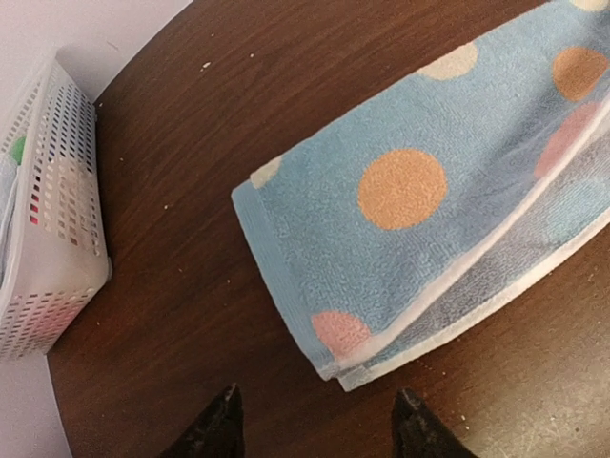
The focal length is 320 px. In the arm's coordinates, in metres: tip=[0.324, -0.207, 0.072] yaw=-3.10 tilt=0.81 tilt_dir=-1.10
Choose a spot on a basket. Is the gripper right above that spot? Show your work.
Basket: pixel (55, 257)
Going straight down, the gripper lands at: (362, 381)
Error right in the image ≈ -0.198 m
Error up in the image ≈ 0.061 m
Image right, in the arm's axes = (cos(yaw), sin(yaw)) = (cos(-3.10), sin(-3.10)) = (-0.999, -0.042)
Image up, in the arm's axes = (-sin(yaw), cos(yaw)) = (0.042, -0.999)
Move = error right × image right + error up × image up = -0.198 × (-0.999, -0.042) + 0.061 × (0.042, -0.999) = (0.200, -0.053) m
Goal = tip + move = (0.324, -0.207) + (0.200, -0.053) = (0.524, -0.260) m
Distance to move = √(0.200² + (-0.053)²) = 0.207 m
Lined up (within 0.02 m)? 0.207 ≥ 0.02, so no
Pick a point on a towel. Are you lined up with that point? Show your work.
Towel: pixel (433, 202)
Going straight down, the gripper lands at: (362, 381)
Error right in the image ≈ 0.039 m
Error up in the image ≈ 0.082 m
Image right, in the arm's axes = (cos(yaw), sin(yaw)) = (cos(-3.10), sin(-3.10)) = (-0.999, -0.042)
Image up, in the arm's axes = (-sin(yaw), cos(yaw)) = (0.042, -0.999)
Move = error right × image right + error up × image up = 0.039 × (-0.999, -0.042) + 0.082 × (0.042, -0.999) = (-0.036, -0.084) m
Goal = tip + move = (0.324, -0.207) + (-0.036, -0.084) = (0.288, -0.291) m
Distance to move = √((-0.036)² + (-0.084)²) = 0.091 m
Lined up (within 0.02 m)? 0.091 ≥ 0.02, so no
